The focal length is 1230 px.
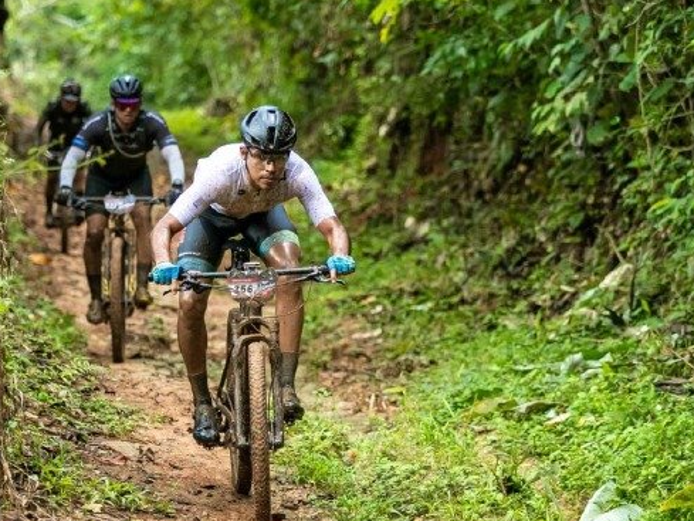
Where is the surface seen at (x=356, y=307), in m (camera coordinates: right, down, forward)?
(0.10, 0.45, 11.98)

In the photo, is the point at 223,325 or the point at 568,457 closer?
the point at 568,457

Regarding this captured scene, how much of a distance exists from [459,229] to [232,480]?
6.16 m

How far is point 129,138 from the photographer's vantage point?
10.5 metres

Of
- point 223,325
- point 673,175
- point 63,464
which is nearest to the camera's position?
point 63,464

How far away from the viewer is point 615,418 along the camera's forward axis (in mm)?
7440

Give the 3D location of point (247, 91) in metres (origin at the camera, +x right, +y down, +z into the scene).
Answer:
(-1.68, -2.85, 20.74)

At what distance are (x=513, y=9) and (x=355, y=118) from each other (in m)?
8.04

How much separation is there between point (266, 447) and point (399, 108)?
928 cm

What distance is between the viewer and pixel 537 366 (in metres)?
8.80

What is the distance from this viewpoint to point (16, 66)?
35.7m

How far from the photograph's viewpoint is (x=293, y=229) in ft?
23.4

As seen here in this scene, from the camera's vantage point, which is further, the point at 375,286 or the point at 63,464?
the point at 375,286

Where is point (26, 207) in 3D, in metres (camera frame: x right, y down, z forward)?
(-4.52, -0.74, 17.16)

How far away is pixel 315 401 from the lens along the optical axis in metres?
9.35

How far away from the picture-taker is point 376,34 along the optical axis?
47.2 ft

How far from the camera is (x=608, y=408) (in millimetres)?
7631

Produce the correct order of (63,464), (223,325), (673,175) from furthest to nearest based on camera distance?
1. (223,325)
2. (673,175)
3. (63,464)

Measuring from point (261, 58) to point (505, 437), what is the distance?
512 inches

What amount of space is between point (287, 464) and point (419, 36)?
5.71 m

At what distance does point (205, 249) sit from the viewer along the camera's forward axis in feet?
23.2

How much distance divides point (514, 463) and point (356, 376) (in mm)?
2975

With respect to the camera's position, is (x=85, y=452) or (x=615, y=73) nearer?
(x=85, y=452)
